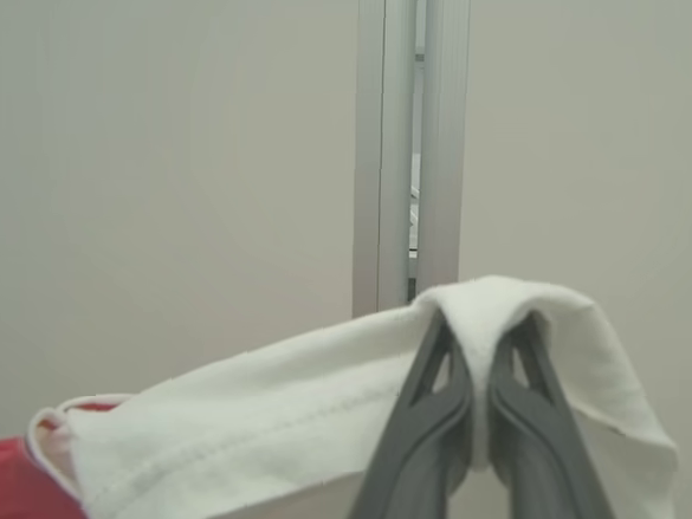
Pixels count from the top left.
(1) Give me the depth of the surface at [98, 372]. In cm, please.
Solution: 50.8
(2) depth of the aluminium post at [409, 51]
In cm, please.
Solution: 38.9
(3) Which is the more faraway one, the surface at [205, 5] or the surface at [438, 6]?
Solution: surface at [205, 5]
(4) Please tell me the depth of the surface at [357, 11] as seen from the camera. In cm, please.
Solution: 39.9
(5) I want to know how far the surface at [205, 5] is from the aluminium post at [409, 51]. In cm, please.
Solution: 15.6
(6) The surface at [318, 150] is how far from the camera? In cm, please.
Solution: 42.7
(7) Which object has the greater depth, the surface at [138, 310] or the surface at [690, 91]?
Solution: surface at [138, 310]
